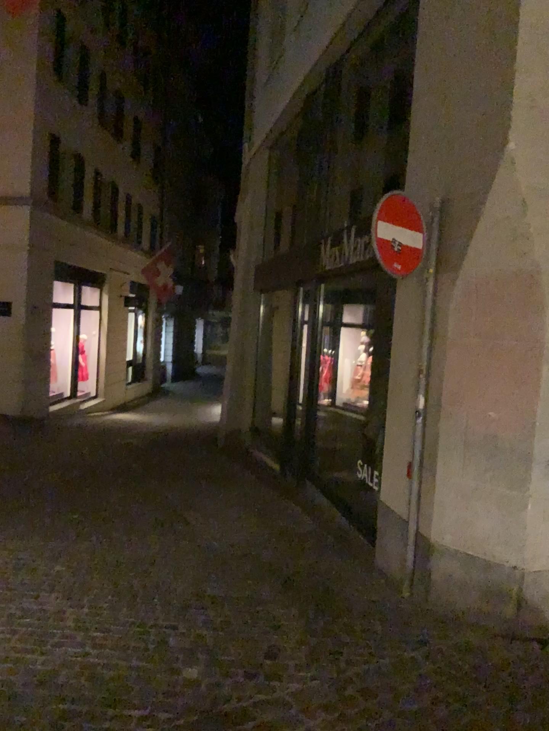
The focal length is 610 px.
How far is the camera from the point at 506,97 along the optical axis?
3443 millimetres

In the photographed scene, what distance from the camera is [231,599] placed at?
386 cm

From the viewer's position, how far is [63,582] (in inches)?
155

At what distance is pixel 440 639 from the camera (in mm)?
3469

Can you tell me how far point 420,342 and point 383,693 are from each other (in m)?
2.25

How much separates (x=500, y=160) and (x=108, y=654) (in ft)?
11.1

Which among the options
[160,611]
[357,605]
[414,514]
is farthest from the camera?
[414,514]

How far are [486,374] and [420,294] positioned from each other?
869mm

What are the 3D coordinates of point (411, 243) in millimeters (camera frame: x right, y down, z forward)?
(882, -732, 3893)

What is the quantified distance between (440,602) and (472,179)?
8.77 ft

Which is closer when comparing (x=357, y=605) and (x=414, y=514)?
(x=357, y=605)

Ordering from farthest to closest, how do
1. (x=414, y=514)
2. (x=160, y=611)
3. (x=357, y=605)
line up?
(x=414, y=514) → (x=357, y=605) → (x=160, y=611)

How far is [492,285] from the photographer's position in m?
3.68

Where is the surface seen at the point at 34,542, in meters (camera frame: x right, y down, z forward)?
(-1.81, 1.40, 4.62)

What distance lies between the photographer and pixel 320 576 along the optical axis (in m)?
4.39

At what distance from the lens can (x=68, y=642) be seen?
3.15m

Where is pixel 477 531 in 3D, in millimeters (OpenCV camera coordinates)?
(1260, 1073, 3771)

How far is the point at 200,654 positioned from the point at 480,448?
202 centimetres

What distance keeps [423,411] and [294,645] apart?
68.0 inches

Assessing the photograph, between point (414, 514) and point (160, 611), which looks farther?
point (414, 514)

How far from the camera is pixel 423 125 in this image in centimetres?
440

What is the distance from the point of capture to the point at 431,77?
4.37 metres
